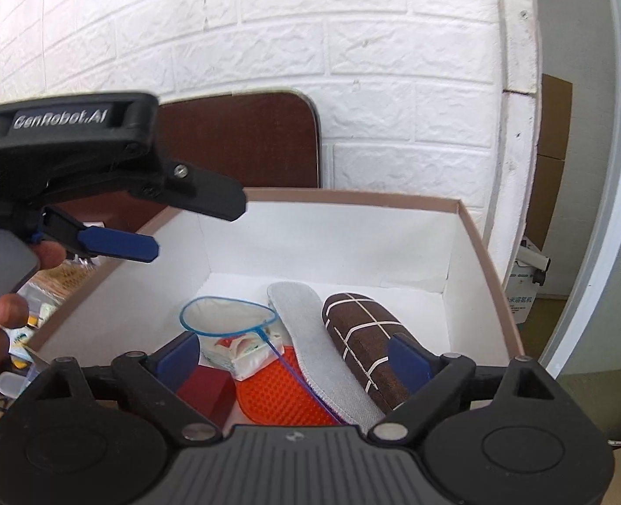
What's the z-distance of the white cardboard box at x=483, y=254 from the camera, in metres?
0.219 metres

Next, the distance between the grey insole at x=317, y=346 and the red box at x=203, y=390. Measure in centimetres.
10.4 centimetres

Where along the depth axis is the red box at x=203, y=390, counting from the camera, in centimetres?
22.1 centimetres

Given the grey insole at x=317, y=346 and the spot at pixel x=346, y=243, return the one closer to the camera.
the grey insole at x=317, y=346

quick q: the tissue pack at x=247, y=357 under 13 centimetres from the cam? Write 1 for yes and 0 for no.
0

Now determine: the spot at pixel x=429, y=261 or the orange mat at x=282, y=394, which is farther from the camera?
the spot at pixel x=429, y=261

